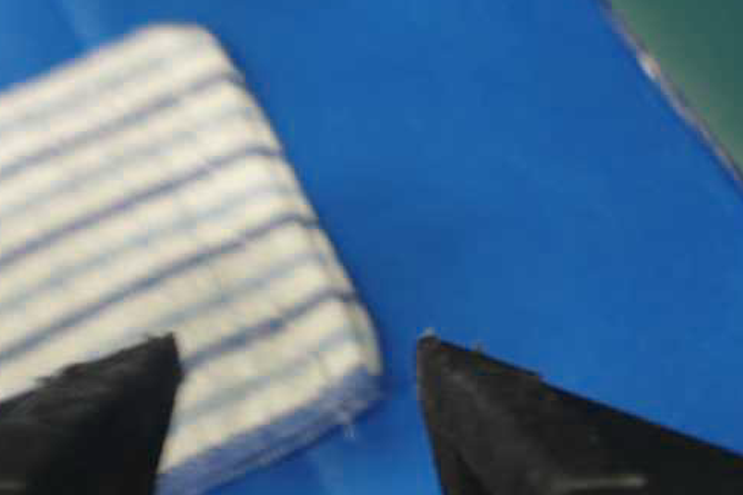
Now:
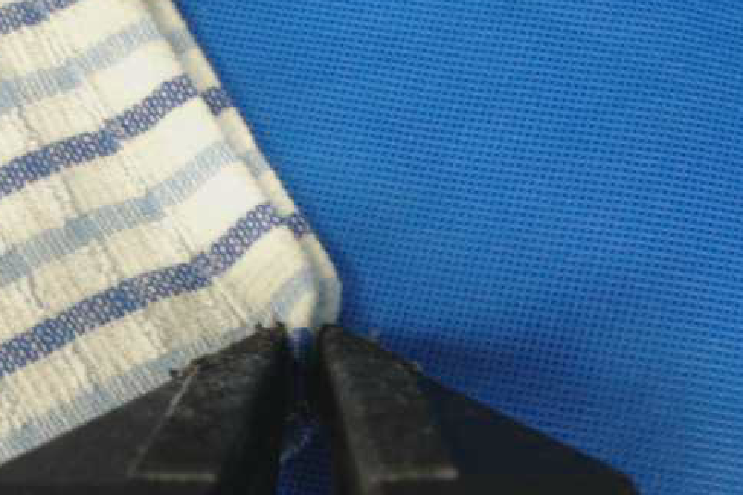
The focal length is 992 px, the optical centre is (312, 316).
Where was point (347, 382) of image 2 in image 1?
on the gripper
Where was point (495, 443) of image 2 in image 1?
on the gripper
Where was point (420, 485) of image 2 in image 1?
on the gripper
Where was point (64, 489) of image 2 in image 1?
on the gripper
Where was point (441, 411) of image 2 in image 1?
on the gripper
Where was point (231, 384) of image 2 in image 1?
on the gripper
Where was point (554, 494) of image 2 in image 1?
on the gripper
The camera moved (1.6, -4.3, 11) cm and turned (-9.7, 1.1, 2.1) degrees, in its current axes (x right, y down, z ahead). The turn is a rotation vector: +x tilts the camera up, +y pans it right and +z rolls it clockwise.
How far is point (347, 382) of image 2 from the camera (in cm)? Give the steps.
Match in image 1: it moves with the camera, so can't triangulate
Depth ≈ 12.6 cm
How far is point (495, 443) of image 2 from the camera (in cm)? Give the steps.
Match in image 1: it moves with the camera, so can't triangulate
Depth ≈ 9.8 cm
